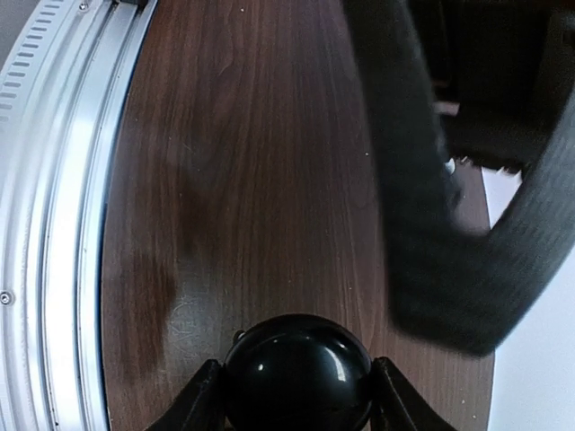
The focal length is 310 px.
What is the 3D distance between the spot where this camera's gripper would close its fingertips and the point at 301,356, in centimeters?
1.9

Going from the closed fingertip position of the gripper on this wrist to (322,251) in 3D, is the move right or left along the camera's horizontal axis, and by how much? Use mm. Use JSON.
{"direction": "right", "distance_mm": 31}

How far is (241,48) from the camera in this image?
30.8 cm

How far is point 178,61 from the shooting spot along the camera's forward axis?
0.26 meters

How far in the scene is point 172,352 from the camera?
21.2 cm

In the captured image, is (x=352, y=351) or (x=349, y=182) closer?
(x=352, y=351)

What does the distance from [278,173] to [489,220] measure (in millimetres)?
544

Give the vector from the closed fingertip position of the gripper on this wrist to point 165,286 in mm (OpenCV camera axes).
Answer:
(-101, 3, 129)

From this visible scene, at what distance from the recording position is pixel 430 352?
387 mm

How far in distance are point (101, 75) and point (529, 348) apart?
0.84 m

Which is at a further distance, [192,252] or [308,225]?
[308,225]

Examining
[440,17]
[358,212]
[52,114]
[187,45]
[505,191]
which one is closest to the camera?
[440,17]

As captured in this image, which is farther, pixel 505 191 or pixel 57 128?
pixel 505 191

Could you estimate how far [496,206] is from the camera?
0.59 metres

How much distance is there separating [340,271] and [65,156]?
284mm

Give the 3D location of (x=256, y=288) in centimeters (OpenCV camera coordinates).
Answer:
(-3.1, 6.7, 26.4)

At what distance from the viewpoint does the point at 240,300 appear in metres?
0.25

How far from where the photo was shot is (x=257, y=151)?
0.962ft

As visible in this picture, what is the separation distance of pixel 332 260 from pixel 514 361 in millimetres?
558

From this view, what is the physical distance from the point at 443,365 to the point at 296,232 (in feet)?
1.11

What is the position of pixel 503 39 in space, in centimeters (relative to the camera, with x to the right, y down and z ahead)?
(6.2, -5.1, 6.4)

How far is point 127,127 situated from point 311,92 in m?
0.22

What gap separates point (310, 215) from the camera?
313 millimetres

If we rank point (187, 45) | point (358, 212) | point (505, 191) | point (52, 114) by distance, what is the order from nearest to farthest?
1. point (52, 114)
2. point (187, 45)
3. point (358, 212)
4. point (505, 191)

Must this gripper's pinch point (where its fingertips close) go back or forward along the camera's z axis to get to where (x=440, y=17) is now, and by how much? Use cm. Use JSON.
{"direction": "back", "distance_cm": 2.4}

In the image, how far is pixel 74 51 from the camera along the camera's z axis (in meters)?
0.20

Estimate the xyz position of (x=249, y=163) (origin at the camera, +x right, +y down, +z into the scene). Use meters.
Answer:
(-0.040, -0.047, 0.285)
